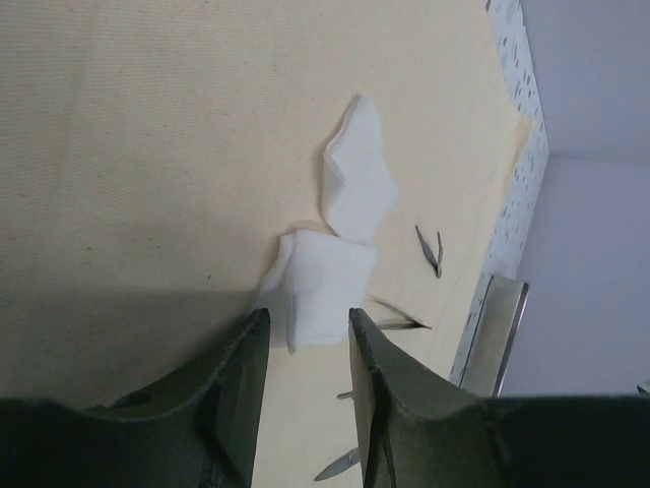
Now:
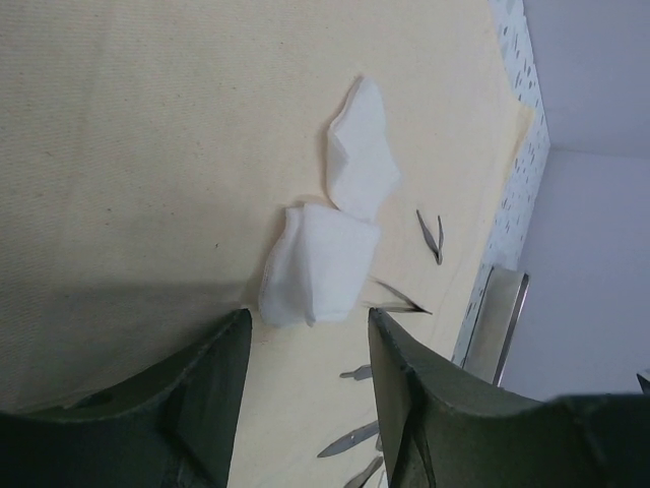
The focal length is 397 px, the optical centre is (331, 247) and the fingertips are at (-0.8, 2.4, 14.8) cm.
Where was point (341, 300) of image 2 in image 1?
[334, 324]
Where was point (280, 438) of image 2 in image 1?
[276, 465]
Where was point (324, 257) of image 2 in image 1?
[318, 284]
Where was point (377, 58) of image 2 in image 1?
[375, 76]
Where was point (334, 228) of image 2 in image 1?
[328, 253]
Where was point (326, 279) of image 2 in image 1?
[318, 305]
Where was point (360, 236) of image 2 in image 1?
[355, 258]
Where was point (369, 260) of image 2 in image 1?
[365, 282]
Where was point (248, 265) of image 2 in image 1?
[241, 295]
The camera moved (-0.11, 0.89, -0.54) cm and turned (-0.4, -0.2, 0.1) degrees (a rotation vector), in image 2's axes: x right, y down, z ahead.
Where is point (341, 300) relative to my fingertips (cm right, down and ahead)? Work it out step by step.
In image 1: (334, 324)
Lens distortion: small
Without the rotation = (334, 324) rotated by (0.4, 0.2, -0.1) degrees = (336, 321)
Shift in y = 321 - 300 = 21 px
Pixels from centre = 321 - 247 = 74 px
Depth = (focal length * move down - pixels from centre * move ahead) / shift = (397 * 0.89 - 74 * (-0.54)) / 21 = (353.33 - (-39.96)) / 21 = 393.29 / 21 = 18.7 cm
Right of the camera = (x - centre x) * depth / focal length = (341 - 331) * 18.7 / 397 = 0.5 cm
Down from the camera = (y - centre y) * depth / focal length = (300 - 247) * 18.7 / 397 = 2.5 cm
From the fingertips = (right, down, depth) - fingertips = (0.5, 2.5, 18.7) - (-0.8, 2.4, 14.8) = (1.3, 0.1, 3.9) cm
If I closed now, would that point be between the fingertips? no
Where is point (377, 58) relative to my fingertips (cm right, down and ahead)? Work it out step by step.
In image 1: (375, 76)
Lens distortion: small
Without the rotation = (375, 76) rotated by (0.4, 0.2, -0.1) degrees = (376, 73)
Shift in y = 73 - 58 = 15 px
Pixels from centre = 73 - 247 = -174 px
Depth = (focal length * move down - pixels from centre * move ahead) / shift = (397 * 0.89 - (-174) * (-0.54)) / 15 = (353.33 - 93.96) / 15 = 259.37 / 15 = 17.3 cm
Right of the camera = (x - centre x) * depth / focal length = (377 - 331) * 17.3 / 397 = 2.0 cm
Down from the camera = (y - centre y) * depth / focal length = (58 - 247) * 17.3 / 397 = -8.2 cm
From the fingertips = (right, down, depth) - fingertips = (2.0, -8.2, 17.3) - (-0.8, 2.4, 14.8) = (2.8, -10.6, 2.5) cm
If I closed now, would that point be between the fingertips? no
